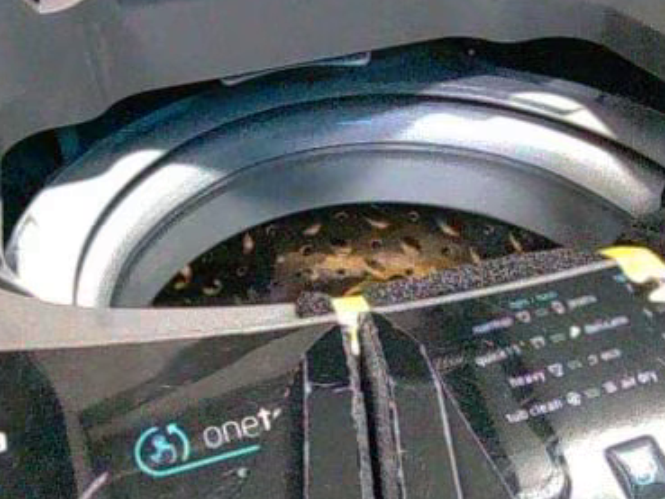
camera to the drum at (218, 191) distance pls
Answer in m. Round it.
I'd estimate 0.52m.

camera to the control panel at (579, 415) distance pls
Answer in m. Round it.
I'd estimate 0.17m.

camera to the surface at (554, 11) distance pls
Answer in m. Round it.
I'd estimate 0.48m.

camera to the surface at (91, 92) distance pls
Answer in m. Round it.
I'd estimate 0.40m.

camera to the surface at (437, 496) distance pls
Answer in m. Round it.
I'd estimate 0.08m.

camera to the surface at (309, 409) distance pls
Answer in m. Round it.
I'd estimate 0.09m.

